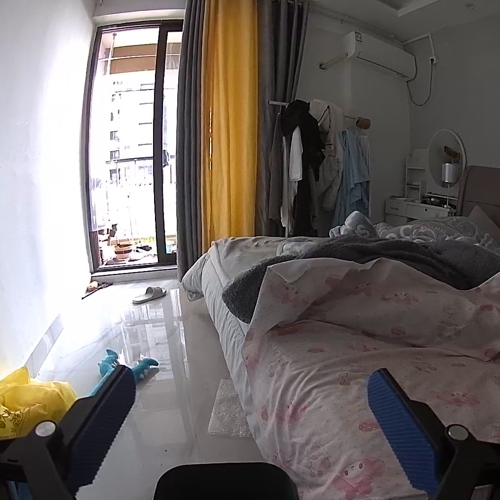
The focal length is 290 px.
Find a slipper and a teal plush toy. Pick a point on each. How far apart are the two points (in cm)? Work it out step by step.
Slipper: pixel (150, 294), depth ≈ 189.0 cm
Teal plush toy: pixel (143, 366), depth ≈ 110.4 cm
Offset in the image plane ≈ 35.7 cm
Depth offset = 189.0 − 110.4 = 78.6 cm
Straight-line distance = √(offset in the image plane² + depth offset²) = √(35.7² + 78.6²) = 86.3 cm
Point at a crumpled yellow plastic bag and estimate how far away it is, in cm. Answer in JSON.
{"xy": [25, 402], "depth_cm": 66.0}
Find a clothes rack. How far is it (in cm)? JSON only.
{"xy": [319, 163], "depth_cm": 199.0}
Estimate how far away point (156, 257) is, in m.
2.629
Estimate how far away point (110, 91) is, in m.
2.156
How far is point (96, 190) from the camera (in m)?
2.148
